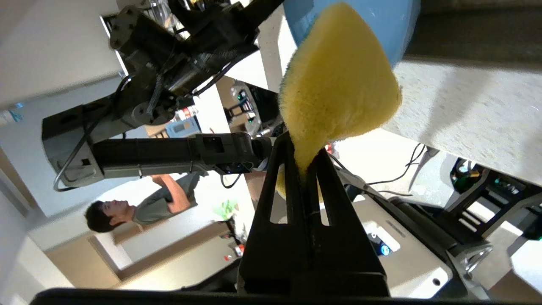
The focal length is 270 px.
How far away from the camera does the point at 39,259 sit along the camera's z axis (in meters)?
2.707

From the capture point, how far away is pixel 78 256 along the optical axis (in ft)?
9.689

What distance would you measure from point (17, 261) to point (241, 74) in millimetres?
3003

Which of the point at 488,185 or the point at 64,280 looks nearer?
the point at 488,185

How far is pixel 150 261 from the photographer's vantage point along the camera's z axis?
140.87 inches

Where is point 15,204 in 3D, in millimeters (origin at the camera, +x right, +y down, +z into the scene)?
(-2470, 467, 2580)

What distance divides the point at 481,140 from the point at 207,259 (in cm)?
394.6

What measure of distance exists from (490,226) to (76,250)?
359.0cm

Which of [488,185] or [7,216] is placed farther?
[7,216]

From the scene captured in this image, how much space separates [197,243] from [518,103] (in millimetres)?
3953

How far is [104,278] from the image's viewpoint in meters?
3.182

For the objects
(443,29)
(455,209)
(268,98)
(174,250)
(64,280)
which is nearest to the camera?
(443,29)

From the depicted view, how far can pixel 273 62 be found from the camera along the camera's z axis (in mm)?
581

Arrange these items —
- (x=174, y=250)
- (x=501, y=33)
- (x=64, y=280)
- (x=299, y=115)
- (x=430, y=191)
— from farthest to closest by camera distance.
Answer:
(x=174, y=250)
(x=64, y=280)
(x=430, y=191)
(x=501, y=33)
(x=299, y=115)

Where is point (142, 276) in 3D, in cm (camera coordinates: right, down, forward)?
(-164.8, 153.0, 341.4)

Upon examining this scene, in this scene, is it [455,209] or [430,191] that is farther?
[430,191]

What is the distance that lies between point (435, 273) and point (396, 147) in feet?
3.698

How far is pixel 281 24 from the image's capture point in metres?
0.499

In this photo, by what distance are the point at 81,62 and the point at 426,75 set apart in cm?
177.9

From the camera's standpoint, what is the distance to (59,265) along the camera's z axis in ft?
9.546

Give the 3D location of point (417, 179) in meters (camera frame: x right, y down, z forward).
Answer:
(0.606, 0.102, 1.150)

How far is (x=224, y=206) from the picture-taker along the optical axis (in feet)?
5.339

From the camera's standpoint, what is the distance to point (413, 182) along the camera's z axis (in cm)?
117.2
